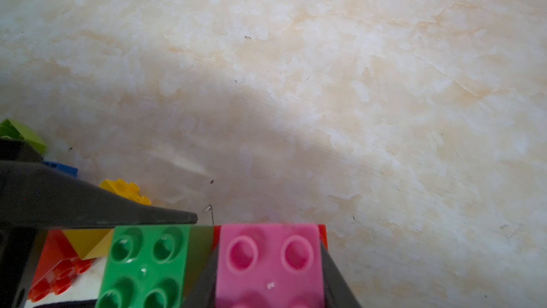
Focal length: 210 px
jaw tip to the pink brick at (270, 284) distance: 0.035 meters
